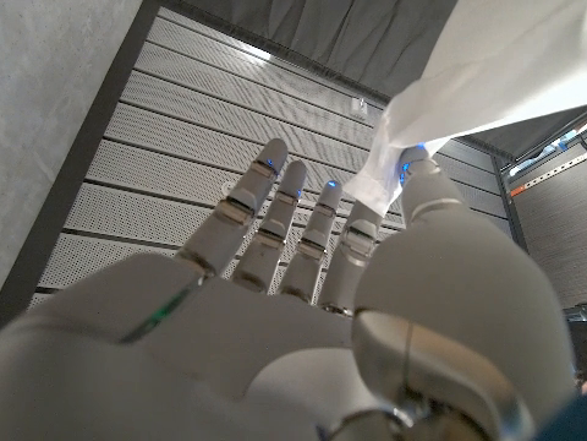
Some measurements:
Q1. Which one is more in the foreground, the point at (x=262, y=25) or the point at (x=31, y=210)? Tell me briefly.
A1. The point at (x=262, y=25), it seems.

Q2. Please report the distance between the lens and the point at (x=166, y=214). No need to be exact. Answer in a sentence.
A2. It's roughly 1.2 m from the lens.

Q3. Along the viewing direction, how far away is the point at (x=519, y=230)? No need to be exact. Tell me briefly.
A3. Somewhere near 1.9 m.

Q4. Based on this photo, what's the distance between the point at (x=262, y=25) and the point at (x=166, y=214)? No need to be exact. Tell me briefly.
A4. Just about 0.8 m.

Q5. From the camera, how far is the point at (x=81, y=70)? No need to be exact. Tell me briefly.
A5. 1.2 m, roughly.

